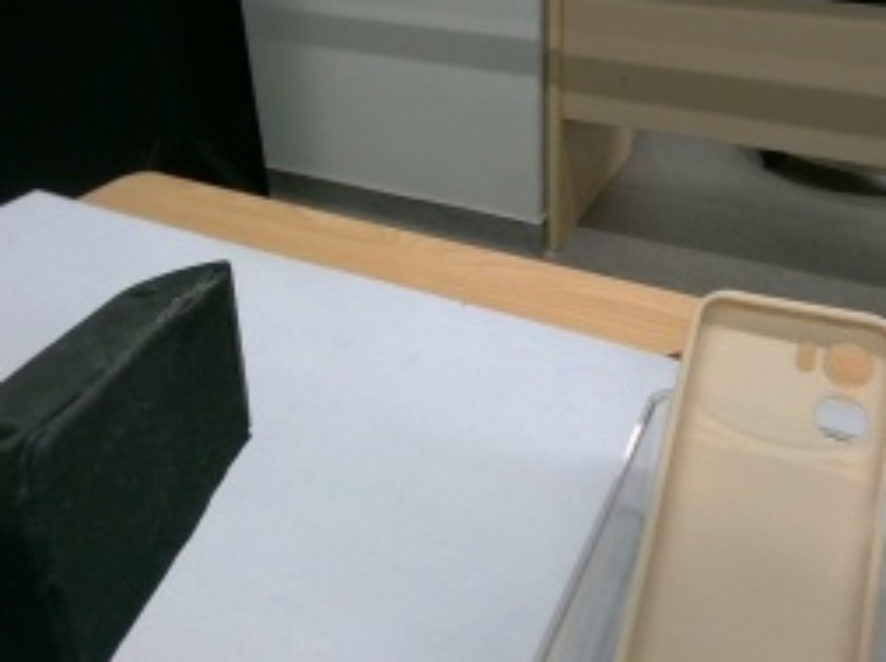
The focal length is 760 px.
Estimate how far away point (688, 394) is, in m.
0.30
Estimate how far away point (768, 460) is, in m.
0.28
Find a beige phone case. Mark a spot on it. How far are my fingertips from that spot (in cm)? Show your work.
Where the fingertips would meet: pixel (586, 285), depth ≈ 11.2 cm
Beige phone case: pixel (761, 541), depth ≈ 27.0 cm
Forward = object depth - fingertip depth = 27.0 - 11.2 = 15.8 cm
Right of the fingertips ≈ 7.5 cm
Down from the fingertips ≈ 10.1 cm
Distance = sqrt(forward^2 + right^2 + down^2) = sqrt(15.8^2 + 7.5^2 + 10.1^2) = 20.2 cm
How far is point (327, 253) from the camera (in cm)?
58.0
